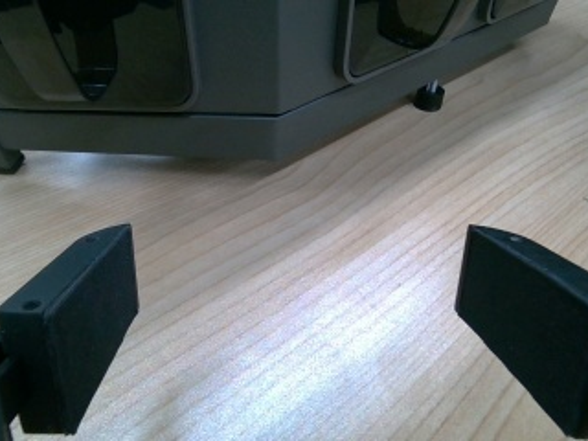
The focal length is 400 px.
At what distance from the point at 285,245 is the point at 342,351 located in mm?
44

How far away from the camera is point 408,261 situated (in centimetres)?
14.4

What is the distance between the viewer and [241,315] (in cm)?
12.4

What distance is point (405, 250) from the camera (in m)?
0.148

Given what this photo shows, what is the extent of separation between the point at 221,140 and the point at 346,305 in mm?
74

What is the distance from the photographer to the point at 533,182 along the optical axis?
0.596 feet

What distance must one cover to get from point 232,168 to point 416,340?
0.102 m

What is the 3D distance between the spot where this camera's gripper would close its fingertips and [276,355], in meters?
0.032

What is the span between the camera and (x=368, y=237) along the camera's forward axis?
0.151m

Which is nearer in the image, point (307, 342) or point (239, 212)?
point (307, 342)

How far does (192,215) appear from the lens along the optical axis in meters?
0.153

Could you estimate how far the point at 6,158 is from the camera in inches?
6.12

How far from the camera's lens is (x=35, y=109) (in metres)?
0.140

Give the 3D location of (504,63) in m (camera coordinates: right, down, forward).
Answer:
(0.136, -0.102, 0.270)

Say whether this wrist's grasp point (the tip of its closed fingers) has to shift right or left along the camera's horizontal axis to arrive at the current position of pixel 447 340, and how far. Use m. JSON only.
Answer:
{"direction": "right", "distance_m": 0.046}

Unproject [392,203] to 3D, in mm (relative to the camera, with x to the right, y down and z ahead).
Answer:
(39, -7, 166)

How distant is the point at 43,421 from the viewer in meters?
0.061

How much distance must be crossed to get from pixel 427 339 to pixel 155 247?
95 mm

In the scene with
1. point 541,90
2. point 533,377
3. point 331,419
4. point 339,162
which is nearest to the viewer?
point 533,377

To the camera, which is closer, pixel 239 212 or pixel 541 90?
pixel 239 212

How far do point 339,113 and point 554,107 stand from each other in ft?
0.467

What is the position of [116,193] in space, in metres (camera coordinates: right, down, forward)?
(-0.073, -0.011, 0.159)

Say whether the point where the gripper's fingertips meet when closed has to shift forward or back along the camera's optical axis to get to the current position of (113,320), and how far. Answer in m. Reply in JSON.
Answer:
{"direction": "back", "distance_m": 0.036}

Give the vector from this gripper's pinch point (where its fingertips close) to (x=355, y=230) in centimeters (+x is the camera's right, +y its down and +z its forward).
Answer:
(2.3, -0.4, 4.0)

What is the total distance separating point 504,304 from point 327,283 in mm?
63

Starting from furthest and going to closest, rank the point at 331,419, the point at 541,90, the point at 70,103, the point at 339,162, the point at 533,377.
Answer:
the point at 541,90
the point at 339,162
the point at 70,103
the point at 331,419
the point at 533,377
